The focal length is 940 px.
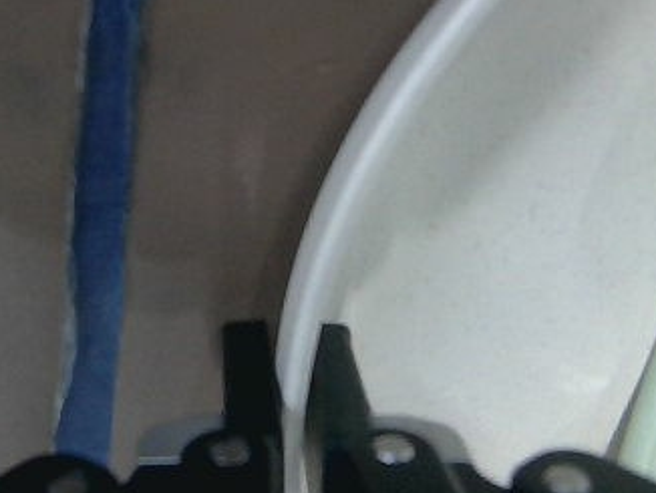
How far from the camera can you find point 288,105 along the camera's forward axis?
14.2 cm

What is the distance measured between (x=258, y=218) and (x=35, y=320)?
0.129 ft

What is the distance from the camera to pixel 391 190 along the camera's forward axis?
5.90 inches

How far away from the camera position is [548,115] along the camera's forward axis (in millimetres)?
150

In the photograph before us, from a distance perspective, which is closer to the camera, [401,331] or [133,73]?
[133,73]

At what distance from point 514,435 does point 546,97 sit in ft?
0.238

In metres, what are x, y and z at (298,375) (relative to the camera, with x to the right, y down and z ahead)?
(-0.005, 0.019, 0.146)

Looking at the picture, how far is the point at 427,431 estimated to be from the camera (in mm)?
126

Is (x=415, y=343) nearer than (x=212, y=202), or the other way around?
(x=212, y=202)

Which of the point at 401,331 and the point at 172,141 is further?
the point at 401,331

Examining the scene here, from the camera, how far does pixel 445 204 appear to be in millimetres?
155

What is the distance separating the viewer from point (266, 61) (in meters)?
0.135

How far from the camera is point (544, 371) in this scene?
182mm

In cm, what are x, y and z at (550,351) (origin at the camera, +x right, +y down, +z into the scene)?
(4.0, 1.9, 18.0)

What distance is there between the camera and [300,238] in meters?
0.159

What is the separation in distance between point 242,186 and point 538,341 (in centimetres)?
6.5

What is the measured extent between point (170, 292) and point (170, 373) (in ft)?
0.060

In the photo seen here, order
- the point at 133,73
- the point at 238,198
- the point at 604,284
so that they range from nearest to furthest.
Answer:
1. the point at 133,73
2. the point at 238,198
3. the point at 604,284

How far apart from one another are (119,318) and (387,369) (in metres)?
0.048

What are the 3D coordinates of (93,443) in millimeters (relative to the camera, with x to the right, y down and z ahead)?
(-42, 35, 169)

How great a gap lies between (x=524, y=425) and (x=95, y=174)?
3.91 inches

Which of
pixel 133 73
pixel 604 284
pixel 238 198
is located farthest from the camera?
pixel 604 284

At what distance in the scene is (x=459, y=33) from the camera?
13.7 centimetres
